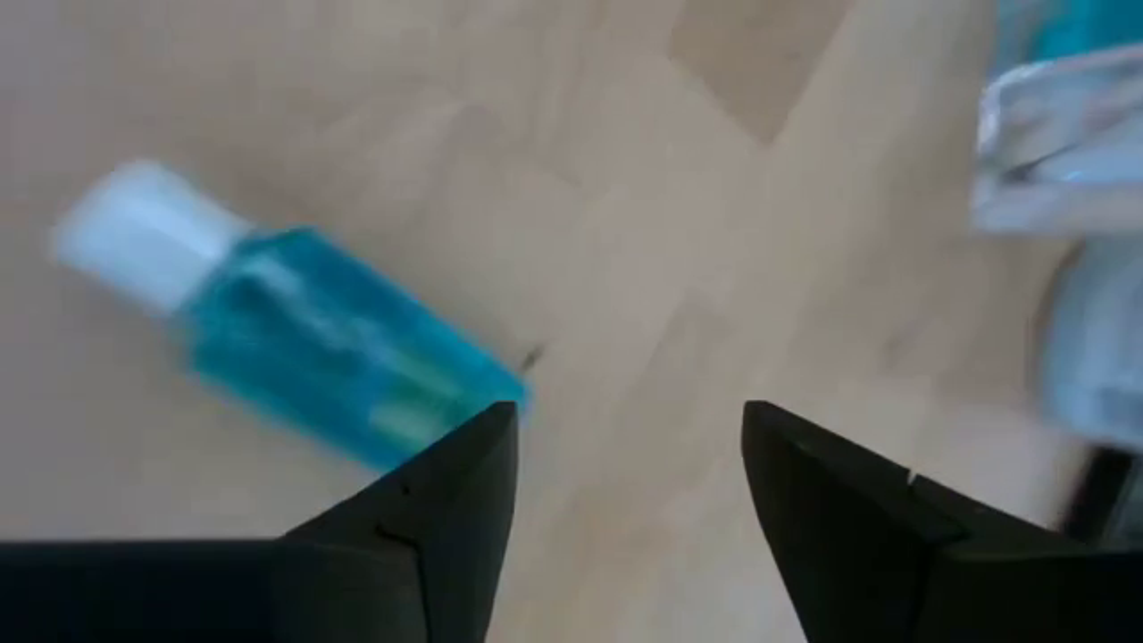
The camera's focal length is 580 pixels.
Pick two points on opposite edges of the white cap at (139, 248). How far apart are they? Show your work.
Actual size ≈ 2.5 cm
Edges: (113, 288), (184, 183)
Apparent size = sqrt((184 - 113)^2 + (288 - 183)^2) = 127 px
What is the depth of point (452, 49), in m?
0.134
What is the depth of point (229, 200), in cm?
11.8
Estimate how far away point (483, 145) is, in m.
0.141
